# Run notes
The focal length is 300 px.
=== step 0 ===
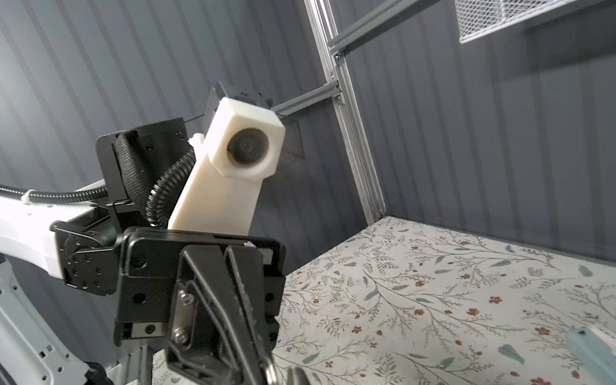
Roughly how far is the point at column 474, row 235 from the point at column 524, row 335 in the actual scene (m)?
About 0.272 m.
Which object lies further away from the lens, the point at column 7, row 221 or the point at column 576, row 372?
The point at column 576, row 372.
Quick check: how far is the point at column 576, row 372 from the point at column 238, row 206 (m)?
About 0.428 m.
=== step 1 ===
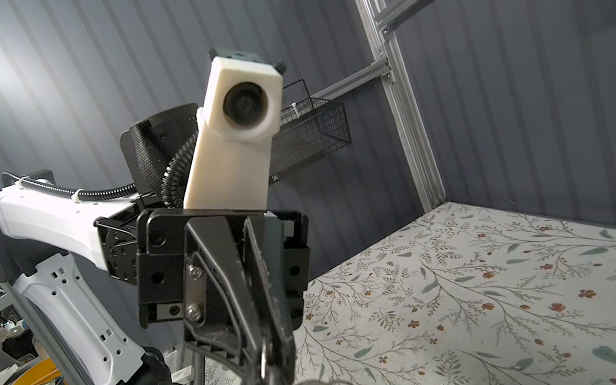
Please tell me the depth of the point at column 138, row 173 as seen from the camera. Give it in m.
About 0.234 m.
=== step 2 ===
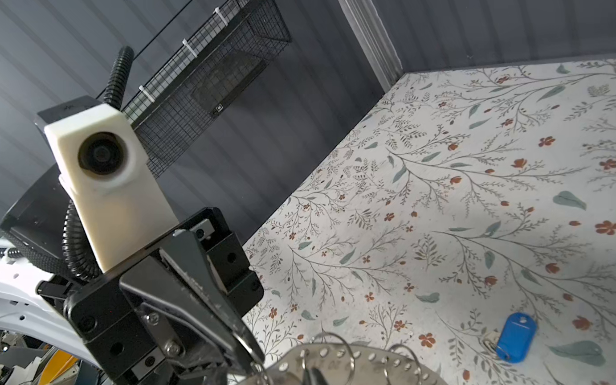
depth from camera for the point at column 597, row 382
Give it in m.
About 0.268 m.
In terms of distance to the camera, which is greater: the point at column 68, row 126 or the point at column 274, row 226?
The point at column 274, row 226.
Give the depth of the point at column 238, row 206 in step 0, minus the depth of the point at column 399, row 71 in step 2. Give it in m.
-0.669 m.
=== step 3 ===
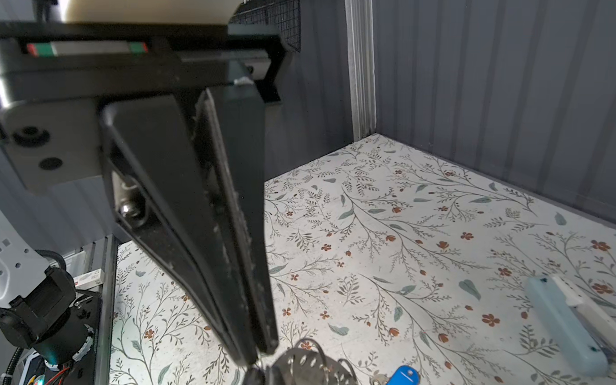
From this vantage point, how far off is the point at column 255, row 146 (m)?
About 0.097 m.
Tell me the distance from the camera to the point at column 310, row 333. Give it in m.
About 0.392 m.
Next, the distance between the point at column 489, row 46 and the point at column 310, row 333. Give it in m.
About 0.533 m.
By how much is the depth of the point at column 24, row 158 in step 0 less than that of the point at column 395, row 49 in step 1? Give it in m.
0.274 m.
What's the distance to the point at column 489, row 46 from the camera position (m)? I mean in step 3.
About 0.572 m.
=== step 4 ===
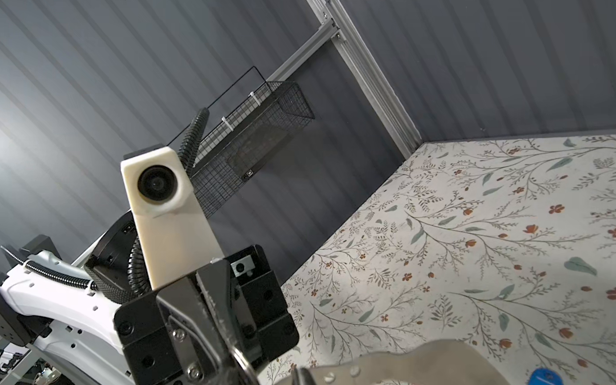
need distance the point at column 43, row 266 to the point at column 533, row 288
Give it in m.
About 0.596 m.
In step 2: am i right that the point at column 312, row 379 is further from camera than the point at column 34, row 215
No.
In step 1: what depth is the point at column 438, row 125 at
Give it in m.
About 0.813 m.
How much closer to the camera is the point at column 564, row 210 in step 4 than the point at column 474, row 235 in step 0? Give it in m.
0.224 m.
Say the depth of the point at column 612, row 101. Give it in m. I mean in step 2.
About 0.433 m.
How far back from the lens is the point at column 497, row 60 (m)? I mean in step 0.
About 0.555 m.
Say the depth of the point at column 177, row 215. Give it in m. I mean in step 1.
About 0.146 m.
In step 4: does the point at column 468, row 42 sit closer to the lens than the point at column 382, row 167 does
Yes.
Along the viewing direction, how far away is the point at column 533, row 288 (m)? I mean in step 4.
About 0.395 m.
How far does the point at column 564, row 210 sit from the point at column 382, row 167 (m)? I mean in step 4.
About 0.486 m.
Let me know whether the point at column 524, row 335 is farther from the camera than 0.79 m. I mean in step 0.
No.
